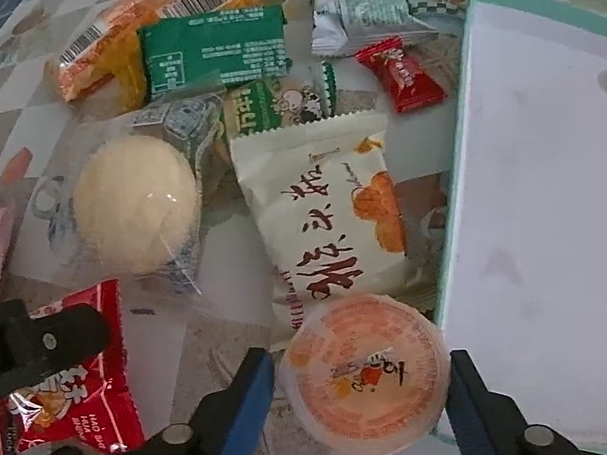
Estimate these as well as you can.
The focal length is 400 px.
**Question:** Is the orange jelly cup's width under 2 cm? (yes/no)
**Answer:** no

